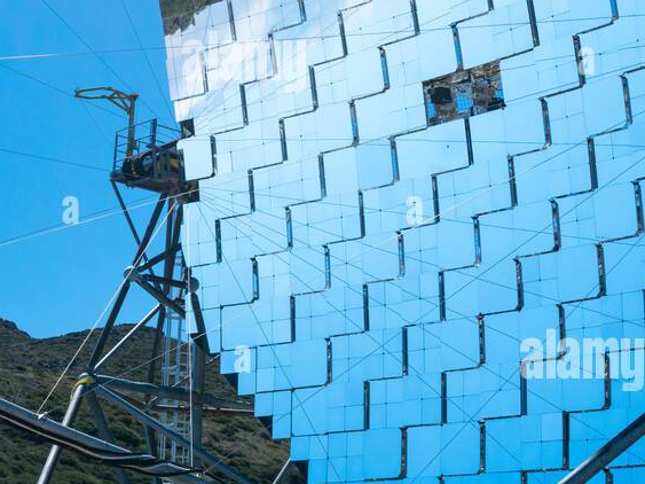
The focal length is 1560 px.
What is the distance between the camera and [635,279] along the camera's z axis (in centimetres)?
1959

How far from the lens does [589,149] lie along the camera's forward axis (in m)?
20.4

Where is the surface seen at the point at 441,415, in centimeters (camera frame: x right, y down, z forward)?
(162, 236, 2164)

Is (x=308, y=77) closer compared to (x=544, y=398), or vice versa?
(x=544, y=398)

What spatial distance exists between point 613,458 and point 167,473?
5.28 metres

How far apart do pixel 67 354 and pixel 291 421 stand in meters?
54.5

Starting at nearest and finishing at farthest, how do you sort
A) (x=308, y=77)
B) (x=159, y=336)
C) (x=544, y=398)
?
(x=544, y=398)
(x=308, y=77)
(x=159, y=336)

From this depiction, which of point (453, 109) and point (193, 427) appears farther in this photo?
point (193, 427)

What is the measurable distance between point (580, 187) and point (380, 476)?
16.5 feet

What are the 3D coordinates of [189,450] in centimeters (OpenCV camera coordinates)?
(-229, 356, 2700)

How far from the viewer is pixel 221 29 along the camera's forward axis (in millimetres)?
26118

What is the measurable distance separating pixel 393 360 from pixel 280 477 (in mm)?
4330

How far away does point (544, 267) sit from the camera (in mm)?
20704

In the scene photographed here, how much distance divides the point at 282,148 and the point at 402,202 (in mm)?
2713

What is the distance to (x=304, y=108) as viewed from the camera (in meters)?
24.3

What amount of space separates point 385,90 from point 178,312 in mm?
7474

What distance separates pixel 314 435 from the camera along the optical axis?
23.2 m

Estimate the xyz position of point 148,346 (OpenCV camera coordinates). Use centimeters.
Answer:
(-832, 499, 7457)

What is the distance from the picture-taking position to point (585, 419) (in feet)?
65.0

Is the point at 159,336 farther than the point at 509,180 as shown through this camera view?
Yes

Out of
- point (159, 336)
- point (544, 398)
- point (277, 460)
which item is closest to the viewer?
point (544, 398)

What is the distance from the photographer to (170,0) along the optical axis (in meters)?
27.2

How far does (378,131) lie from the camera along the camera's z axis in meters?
23.2
